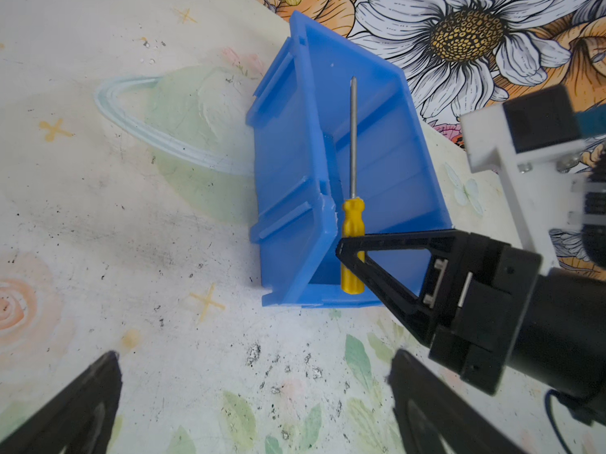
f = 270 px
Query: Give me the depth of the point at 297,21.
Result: About 24.3 centimetres.
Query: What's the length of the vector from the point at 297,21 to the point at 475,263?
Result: About 22.8 centimetres.
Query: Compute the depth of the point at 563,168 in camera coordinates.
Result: About 17.5 centimetres.
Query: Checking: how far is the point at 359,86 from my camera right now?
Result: About 32.9 centimetres.
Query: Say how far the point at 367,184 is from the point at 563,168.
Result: About 18.5 centimetres.
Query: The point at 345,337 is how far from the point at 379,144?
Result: About 20.7 centimetres.
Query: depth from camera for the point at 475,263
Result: About 17.3 centimetres.
